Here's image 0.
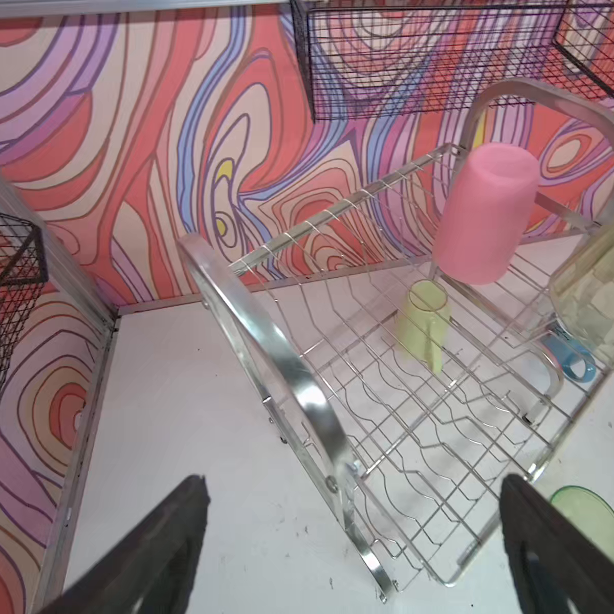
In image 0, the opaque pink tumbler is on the right.
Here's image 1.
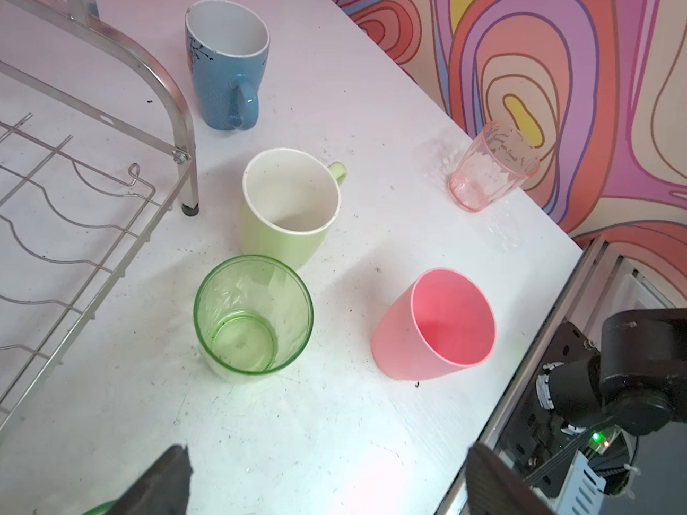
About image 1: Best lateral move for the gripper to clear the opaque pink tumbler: left.
